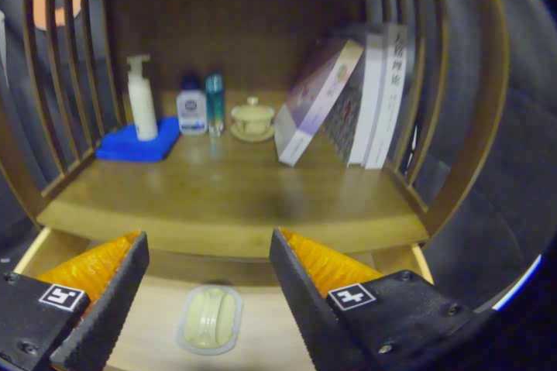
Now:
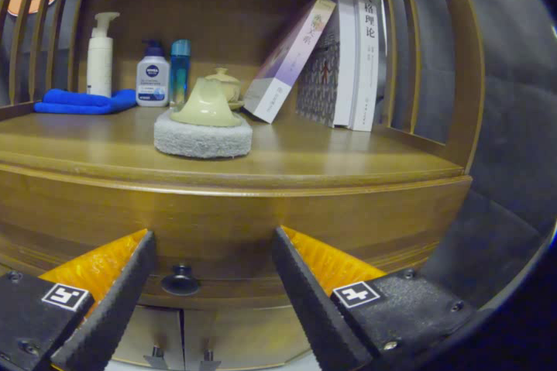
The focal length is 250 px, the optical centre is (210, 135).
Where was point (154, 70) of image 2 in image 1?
[192, 104]
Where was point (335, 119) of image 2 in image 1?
[350, 159]
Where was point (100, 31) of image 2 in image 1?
[135, 75]
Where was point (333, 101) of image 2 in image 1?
[350, 145]
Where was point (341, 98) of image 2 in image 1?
[357, 144]
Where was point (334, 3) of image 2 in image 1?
[362, 48]
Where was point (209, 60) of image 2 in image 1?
[242, 88]
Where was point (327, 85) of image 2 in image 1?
[348, 125]
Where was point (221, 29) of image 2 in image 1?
[252, 55]
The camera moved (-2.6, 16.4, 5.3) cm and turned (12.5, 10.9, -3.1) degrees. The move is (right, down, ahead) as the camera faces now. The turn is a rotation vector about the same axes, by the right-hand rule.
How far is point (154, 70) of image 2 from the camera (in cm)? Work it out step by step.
In image 1: (192, 104)
Lens distortion: too large to triangulate
Depth by eye: about 42.2 cm
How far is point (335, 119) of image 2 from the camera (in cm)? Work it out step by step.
In image 1: (350, 159)
Lens distortion: too large to triangulate
Depth by eye: about 32.6 cm
